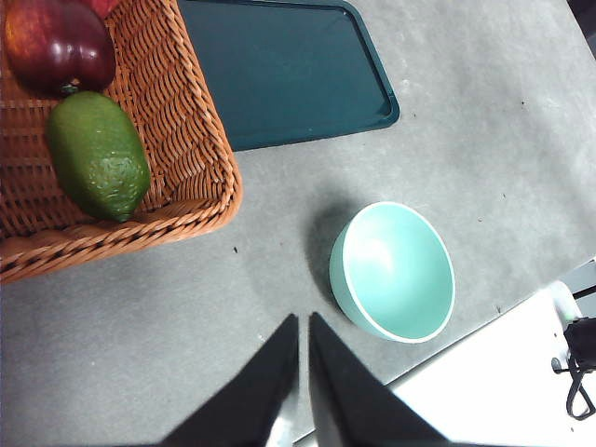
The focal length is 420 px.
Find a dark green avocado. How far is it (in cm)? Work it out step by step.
Position in the image: (98, 155)
Edges: (56, 172), (141, 143)
Apparent size = √((141 − 56)² + (172 − 143)²) = 90 px
True size ≈ 5.4 cm
Distance from the camera = focal length × true size / apparent size = 420 × 5.4 / 90 = 25.2 cm
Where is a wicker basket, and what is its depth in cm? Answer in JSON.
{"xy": [191, 141], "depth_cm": 30.8}
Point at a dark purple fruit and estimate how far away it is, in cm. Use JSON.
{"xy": [57, 46], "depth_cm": 26.0}
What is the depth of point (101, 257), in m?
0.240
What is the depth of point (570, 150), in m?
0.702
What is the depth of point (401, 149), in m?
0.491
